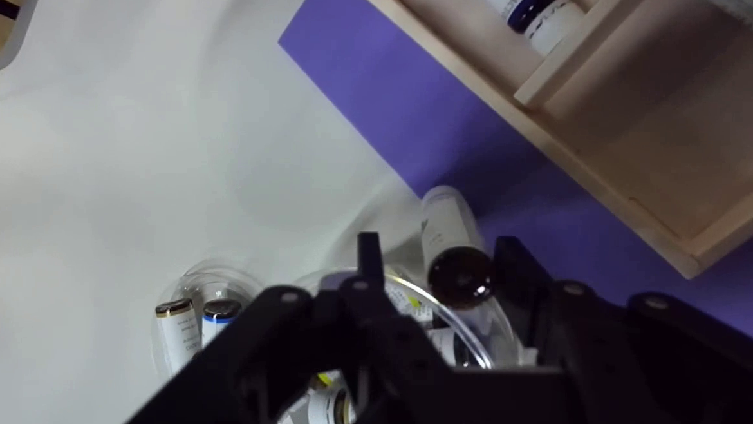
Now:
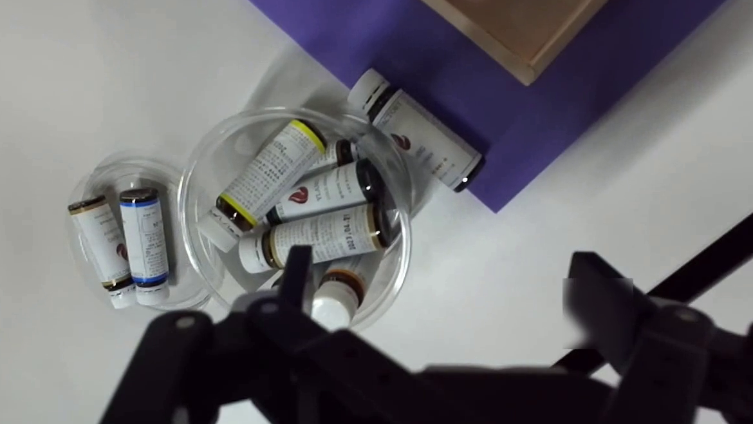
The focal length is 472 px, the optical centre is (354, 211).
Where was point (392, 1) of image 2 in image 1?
[516, 150]
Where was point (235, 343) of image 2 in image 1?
on the gripper
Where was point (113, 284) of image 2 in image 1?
hidden
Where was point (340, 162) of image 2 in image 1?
[435, 323]
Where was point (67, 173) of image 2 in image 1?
[163, 270]
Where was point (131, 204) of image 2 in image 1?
[212, 319]
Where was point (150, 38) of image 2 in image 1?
[258, 156]
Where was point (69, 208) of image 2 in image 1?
[157, 310]
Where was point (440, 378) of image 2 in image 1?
on the gripper
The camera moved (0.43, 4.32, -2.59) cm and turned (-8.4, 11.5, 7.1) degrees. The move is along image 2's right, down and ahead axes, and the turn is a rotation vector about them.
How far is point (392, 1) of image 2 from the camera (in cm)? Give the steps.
Match in image 1: (516, 150)
Lens distortion: small
Corrected for the turn = (516, 150) rotated by (8.4, -11.5, -7.1) degrees = (406, 68)
Disparity in y = 68 - 1 = 67 px
Pixels from centre = 68 - 211 = -143 px
Depth = (focal length * move down - pixels from centre * move ahead) / disparity = (472 * 4.32 - (-143) * (-2.59)) / 67 = (2039.04 - 370.37) / 67 = 1668.67 / 67 = 24.9 cm
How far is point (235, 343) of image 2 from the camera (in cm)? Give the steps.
Match in image 1: it moves with the camera, so can't triangulate
Estimated depth ≈ 11.1 cm
